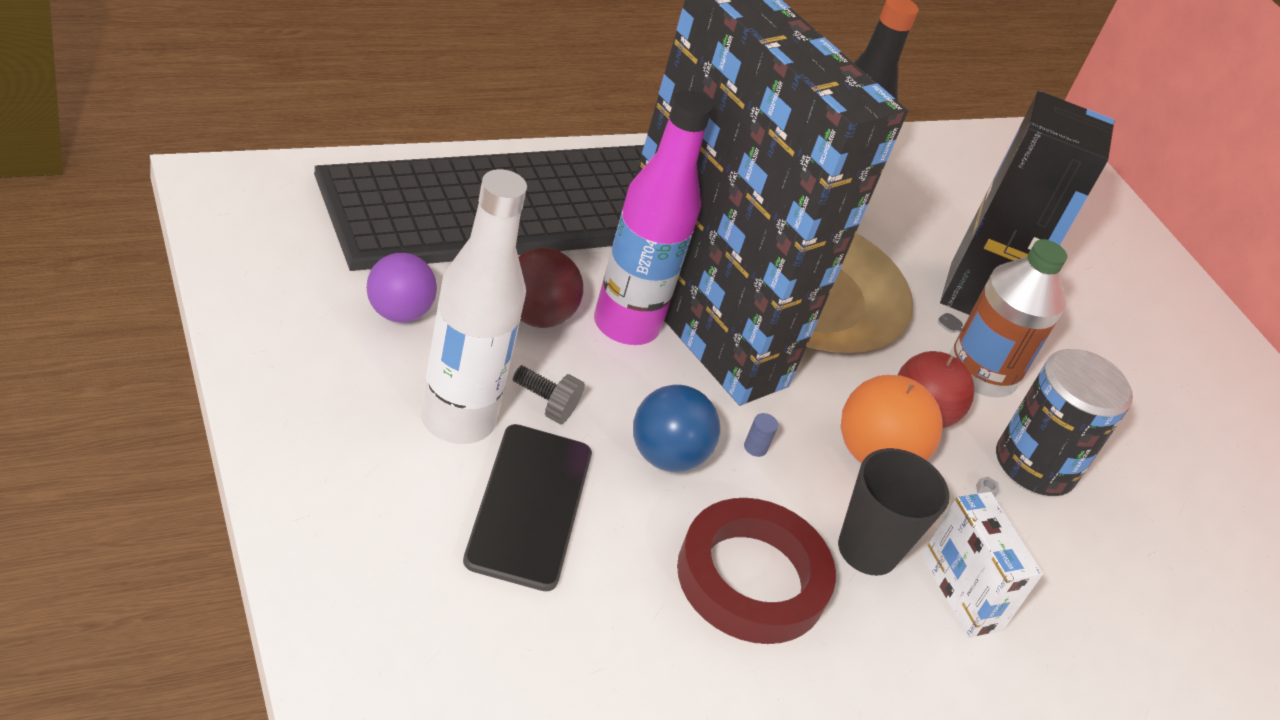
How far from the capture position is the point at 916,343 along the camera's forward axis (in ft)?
4.174

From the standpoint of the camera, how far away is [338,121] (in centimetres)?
269.0

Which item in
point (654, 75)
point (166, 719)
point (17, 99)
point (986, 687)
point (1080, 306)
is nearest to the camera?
point (986, 687)

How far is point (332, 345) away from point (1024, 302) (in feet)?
1.888

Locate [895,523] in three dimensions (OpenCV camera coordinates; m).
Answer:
(0.185, 0.119, 1.006)

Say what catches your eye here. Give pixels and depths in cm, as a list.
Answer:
- nut (988,484): 115.8 cm
- key (950,323): 130.0 cm

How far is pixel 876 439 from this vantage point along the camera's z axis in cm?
109.7

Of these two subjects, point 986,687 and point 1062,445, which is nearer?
point 986,687

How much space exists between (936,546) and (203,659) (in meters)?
1.127

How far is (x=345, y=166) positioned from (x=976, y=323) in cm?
57.6

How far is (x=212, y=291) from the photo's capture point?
111.9 cm

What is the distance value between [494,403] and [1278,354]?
82.3cm

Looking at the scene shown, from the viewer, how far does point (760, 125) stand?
1.041 metres

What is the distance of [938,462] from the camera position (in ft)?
3.832

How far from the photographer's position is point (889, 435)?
109.3 centimetres

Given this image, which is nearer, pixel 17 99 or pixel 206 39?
pixel 17 99

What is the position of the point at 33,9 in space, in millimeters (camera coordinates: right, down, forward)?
(-949, -548, 2170)

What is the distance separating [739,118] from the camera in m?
1.058
